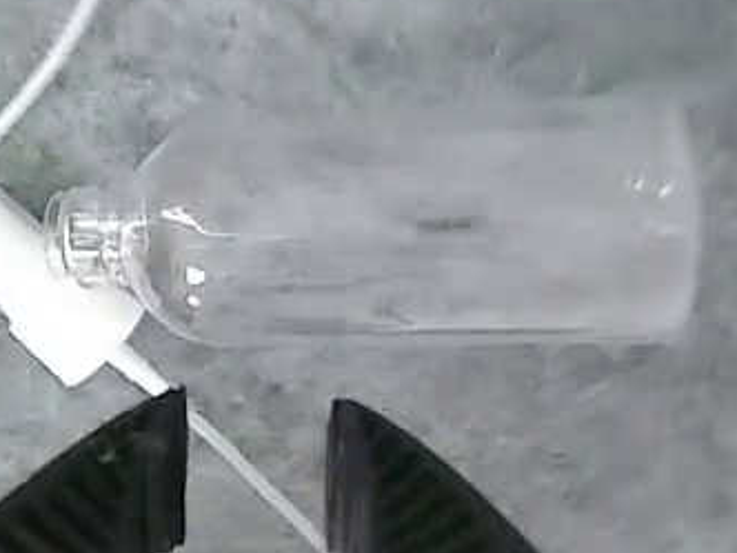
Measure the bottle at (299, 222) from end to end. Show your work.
Actual size ≈ 13.0 cm
Endpoints: (47, 224), (698, 220)
Size in pixels = sqrt((698 - 47)^2 + (224 - 220)^2) = 651 px
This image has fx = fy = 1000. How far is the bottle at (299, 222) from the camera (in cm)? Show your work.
Distance = focal length * actual size / size in pixels = 1000 * 13.0 / 651 = 20.0 cm
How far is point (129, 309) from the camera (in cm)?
20.2
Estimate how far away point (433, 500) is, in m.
0.114
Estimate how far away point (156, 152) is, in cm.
19.8
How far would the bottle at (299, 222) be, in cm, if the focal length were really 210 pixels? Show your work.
Distance = focal length * actual size / size in pixels = 210 * 13.0 / 651 = 4.2 cm
